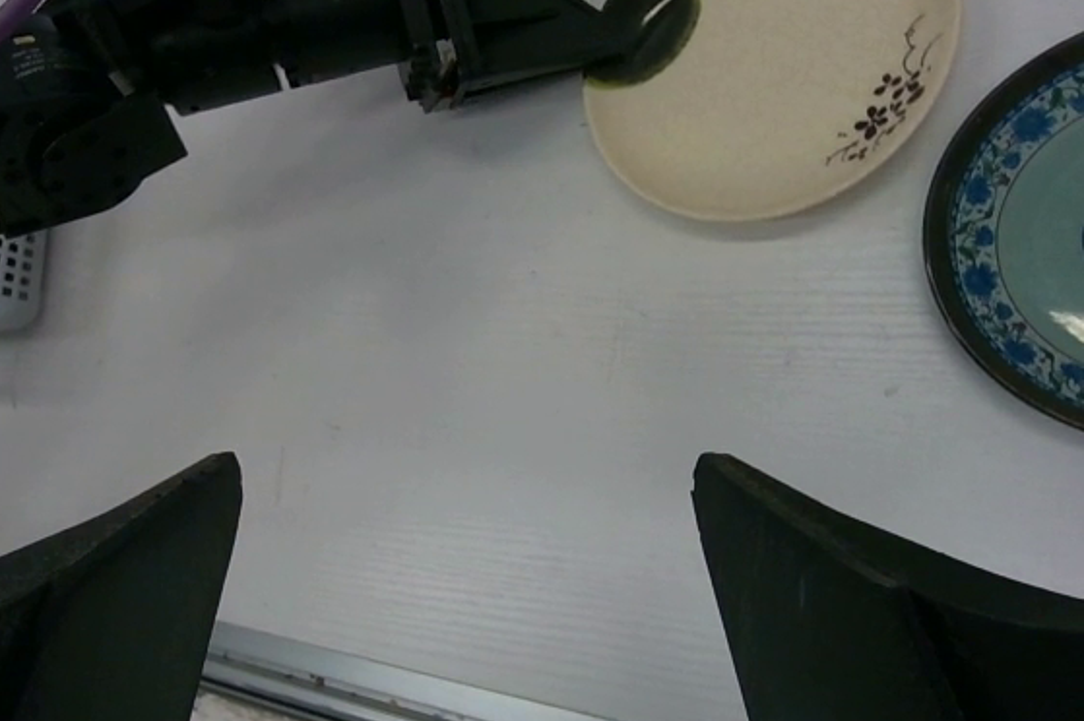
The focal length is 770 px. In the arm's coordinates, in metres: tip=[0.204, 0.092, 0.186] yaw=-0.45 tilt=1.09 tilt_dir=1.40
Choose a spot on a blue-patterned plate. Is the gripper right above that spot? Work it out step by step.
Blue-patterned plate: pixel (1019, 237)
Spot straight below the gripper: (692, 482)
Offset right in the image ≈ 0.125 m
Offset up in the image ≈ 0.085 m
Image right, in the arm's axes = (cos(yaw), sin(yaw)) = (cos(-0.45), sin(-0.45)) = (0.900, -0.435)
Image up, in the arm's axes = (-sin(yaw), cos(yaw)) = (0.435, 0.900)
Move = offset right × image right + offset up × image up = 0.125 × (0.900, -0.435) + 0.085 × (0.435, 0.900) = (0.149, 0.022) m
New position = tip + move = (0.204, 0.092) + (0.149, 0.022) = (0.353, 0.114) m
Distance to move = √(0.149² + 0.022²) = 0.151 m
Lined up (within 0.02 m)? 0.151 ≥ 0.02, so no
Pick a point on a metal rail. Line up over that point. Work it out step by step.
Metal rail: pixel (483, 710)
Spot straight below the gripper: (692, 482)
Offset right in the image ≈ -0.102 m
Offset up in the image ≈ -0.103 m
Image right, in the arm's axes = (cos(yaw), sin(yaw)) = (cos(-0.45), sin(-0.45)) = (0.900, -0.435)
Image up, in the arm's axes = (-sin(yaw), cos(yaw)) = (0.435, 0.900)
Move = offset right × image right + offset up × image up = -0.102 × (0.900, -0.435) + (-0.103) × (0.435, 0.900) = (-0.137, -0.048) m
New position = tip + move = (0.204, 0.092) + (-0.137, -0.048) = (0.067, 0.044) m
Distance to move = √((-0.137)² + (-0.048)²) = 0.145 m
Lined up to begin with (within 0.02 m)? 0.145 ≥ 0.02, so no
